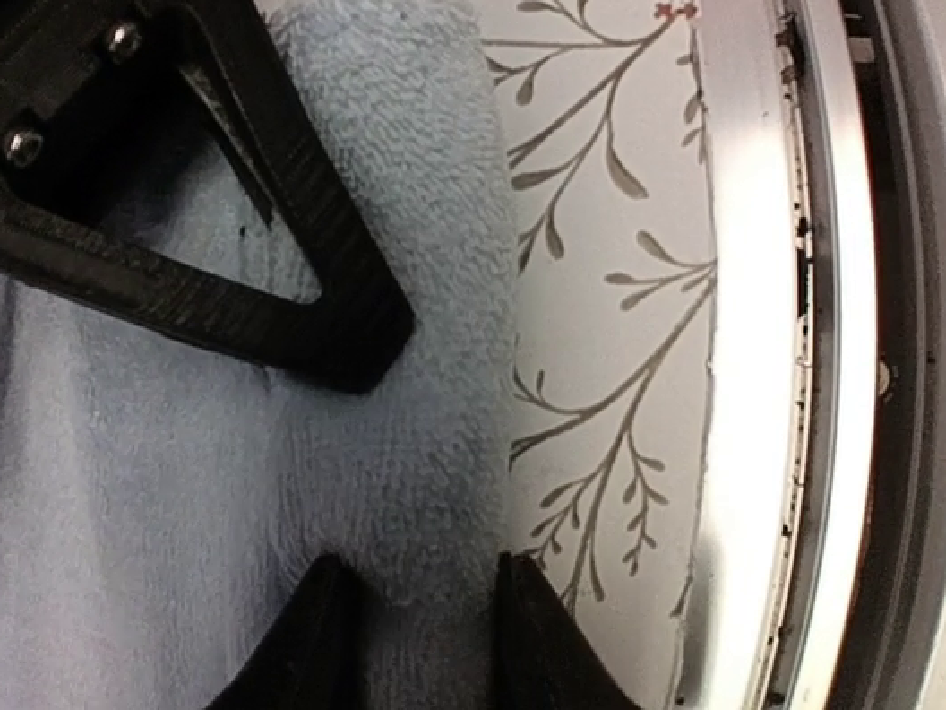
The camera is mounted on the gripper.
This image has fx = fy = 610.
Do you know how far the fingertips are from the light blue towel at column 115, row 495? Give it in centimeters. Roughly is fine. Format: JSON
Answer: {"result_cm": 8}
